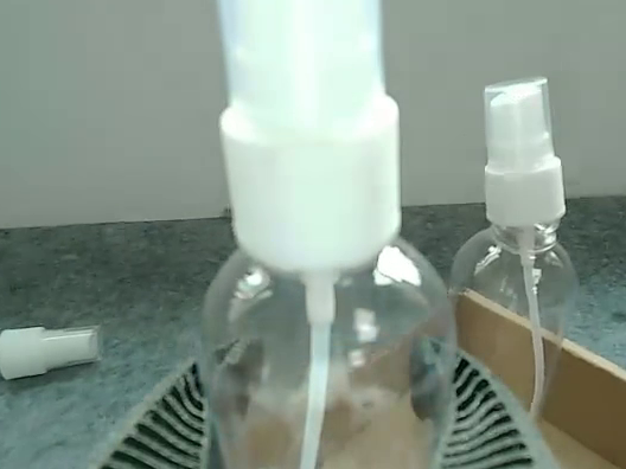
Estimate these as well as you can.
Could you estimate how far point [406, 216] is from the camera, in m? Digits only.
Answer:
0.375
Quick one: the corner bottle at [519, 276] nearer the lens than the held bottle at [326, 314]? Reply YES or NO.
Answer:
NO.
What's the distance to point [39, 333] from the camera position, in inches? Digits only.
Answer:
10.0
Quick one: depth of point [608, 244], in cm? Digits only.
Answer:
34.3
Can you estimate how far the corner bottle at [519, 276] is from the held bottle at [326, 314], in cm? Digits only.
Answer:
11.3
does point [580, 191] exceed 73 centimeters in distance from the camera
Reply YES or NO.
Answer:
NO.
